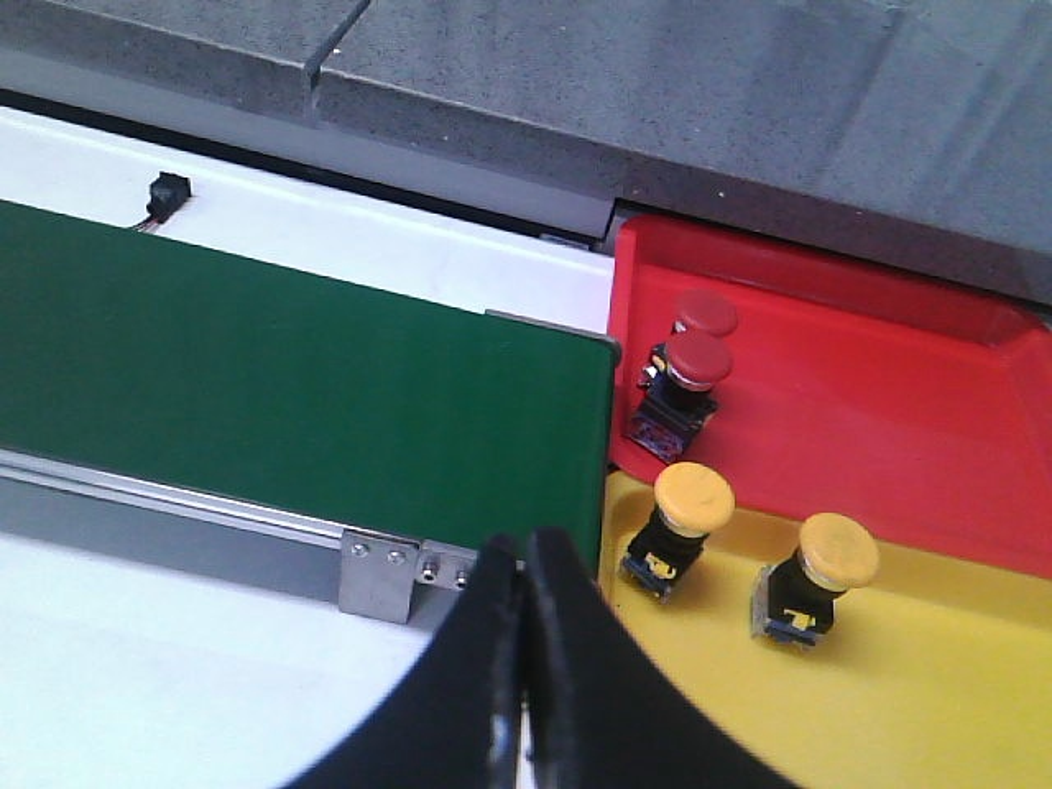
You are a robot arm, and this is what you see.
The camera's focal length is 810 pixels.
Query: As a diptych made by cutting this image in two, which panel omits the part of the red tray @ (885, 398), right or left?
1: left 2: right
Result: 1
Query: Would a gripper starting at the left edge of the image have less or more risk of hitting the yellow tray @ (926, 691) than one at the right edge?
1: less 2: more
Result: 1
